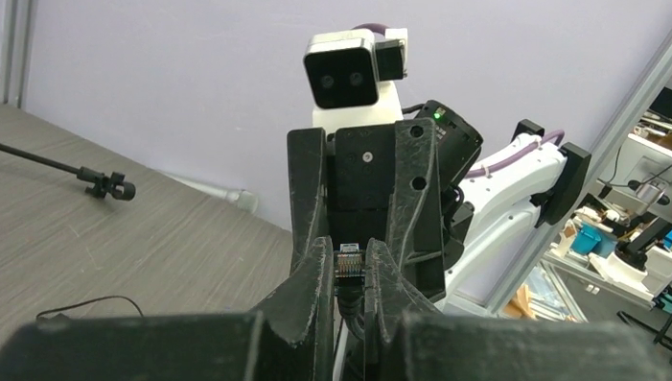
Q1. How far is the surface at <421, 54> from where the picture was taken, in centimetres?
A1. 68.3 centimetres

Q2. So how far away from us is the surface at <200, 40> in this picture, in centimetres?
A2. 73.0 centimetres

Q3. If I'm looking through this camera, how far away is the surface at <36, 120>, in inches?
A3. 30.8 inches

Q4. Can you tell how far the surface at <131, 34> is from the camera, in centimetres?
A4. 74.3 centimetres

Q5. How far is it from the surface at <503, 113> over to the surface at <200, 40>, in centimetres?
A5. 53.5 centimetres

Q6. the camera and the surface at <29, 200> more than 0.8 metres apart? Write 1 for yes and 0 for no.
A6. 0

